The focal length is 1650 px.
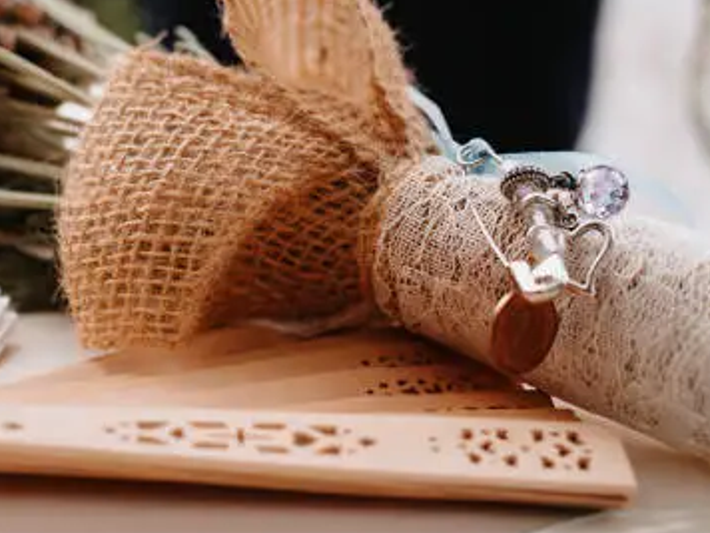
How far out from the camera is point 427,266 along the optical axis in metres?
0.57

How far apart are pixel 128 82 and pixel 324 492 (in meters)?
0.20

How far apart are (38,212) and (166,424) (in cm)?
25

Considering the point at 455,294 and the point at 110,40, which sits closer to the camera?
the point at 455,294

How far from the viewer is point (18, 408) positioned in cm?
49

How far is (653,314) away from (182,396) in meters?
0.16

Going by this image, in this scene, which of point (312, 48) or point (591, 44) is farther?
point (591, 44)

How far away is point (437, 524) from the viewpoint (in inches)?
18.8

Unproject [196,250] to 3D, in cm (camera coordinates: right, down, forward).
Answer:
(-6, -1, 60)

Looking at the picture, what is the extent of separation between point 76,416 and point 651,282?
0.18m

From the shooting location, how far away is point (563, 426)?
51 cm

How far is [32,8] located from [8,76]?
3cm

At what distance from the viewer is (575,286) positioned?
0.52 m

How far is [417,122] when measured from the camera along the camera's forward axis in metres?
0.62

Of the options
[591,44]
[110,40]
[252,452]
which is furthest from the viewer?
[591,44]

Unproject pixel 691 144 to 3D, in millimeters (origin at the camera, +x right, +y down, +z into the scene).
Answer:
(460, -167, 2291)

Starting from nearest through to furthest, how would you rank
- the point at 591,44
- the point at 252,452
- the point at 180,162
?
the point at 252,452 → the point at 180,162 → the point at 591,44

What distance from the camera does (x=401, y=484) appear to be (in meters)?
0.48

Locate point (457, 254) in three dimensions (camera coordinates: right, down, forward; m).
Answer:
(0.03, 0.00, 0.56)

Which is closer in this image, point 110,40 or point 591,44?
point 110,40

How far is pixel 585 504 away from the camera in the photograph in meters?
0.48

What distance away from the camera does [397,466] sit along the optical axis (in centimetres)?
48

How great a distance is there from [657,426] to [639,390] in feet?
0.04
